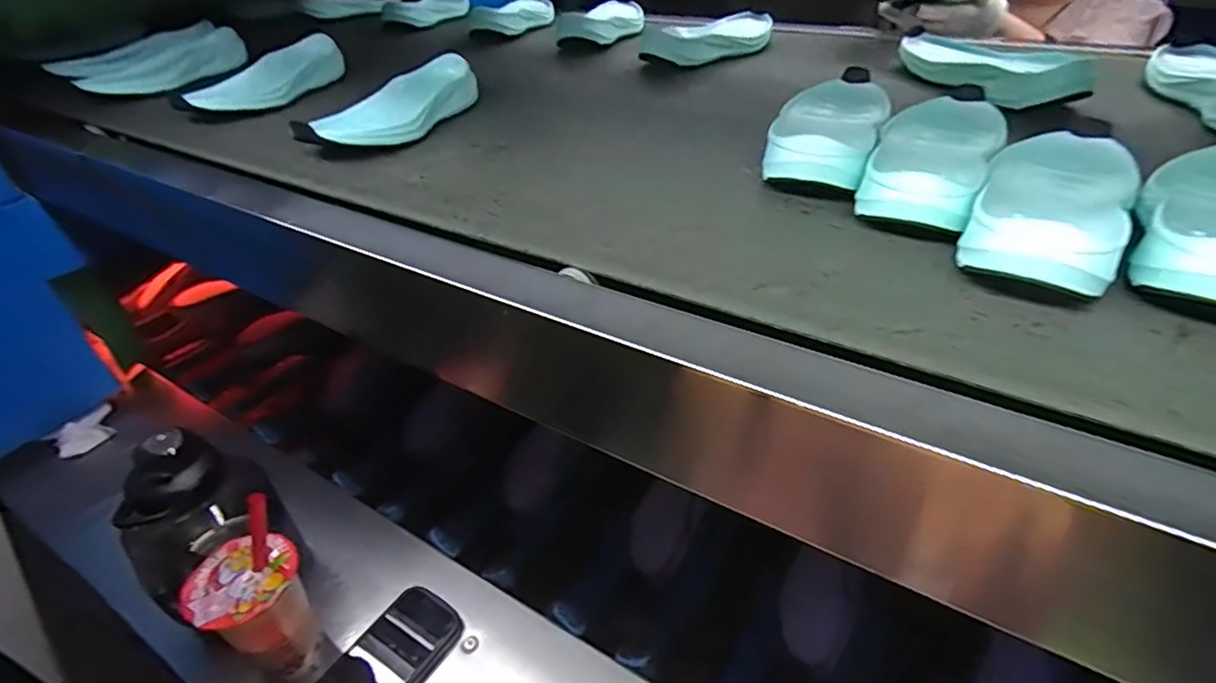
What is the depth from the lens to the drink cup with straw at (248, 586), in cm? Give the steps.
Opposite edges: (184, 580), (310, 675)
Actual size across the view: about 14.6 cm
Apparent size = sqrt((310 - 184)^2 + (675 - 580)^2) = 158 px
Focal length: about 610 px
Distance = focal length * actual size / apparent size = 610 * 14.6 / 158 = 56.4 cm
